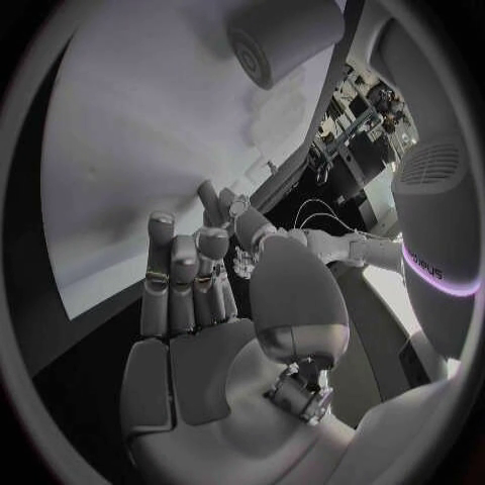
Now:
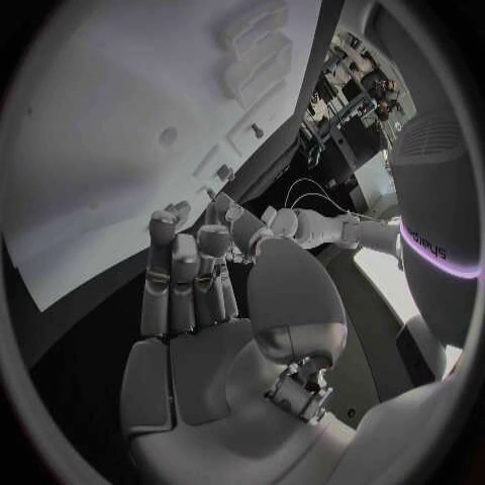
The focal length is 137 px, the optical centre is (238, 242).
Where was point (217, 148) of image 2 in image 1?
[237, 182]
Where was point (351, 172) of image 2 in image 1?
[359, 188]
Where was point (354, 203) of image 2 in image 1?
[363, 217]
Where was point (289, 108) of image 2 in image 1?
[300, 140]
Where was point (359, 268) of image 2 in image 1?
[367, 283]
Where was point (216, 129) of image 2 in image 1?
[238, 171]
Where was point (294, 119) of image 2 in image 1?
[304, 146]
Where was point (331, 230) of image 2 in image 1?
[339, 249]
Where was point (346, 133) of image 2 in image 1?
[353, 150]
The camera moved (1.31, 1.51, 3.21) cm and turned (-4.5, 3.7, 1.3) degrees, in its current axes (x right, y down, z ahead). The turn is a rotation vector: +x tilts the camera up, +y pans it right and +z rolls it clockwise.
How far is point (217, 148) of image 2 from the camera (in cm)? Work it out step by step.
In image 1: (237, 182)
Lens distortion: too large to triangulate
Depth by eye ≈ 18.1 cm
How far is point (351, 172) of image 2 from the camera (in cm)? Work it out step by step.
In image 1: (359, 188)
Lens distortion: too large to triangulate
Depth by eye ≈ 83.9 cm
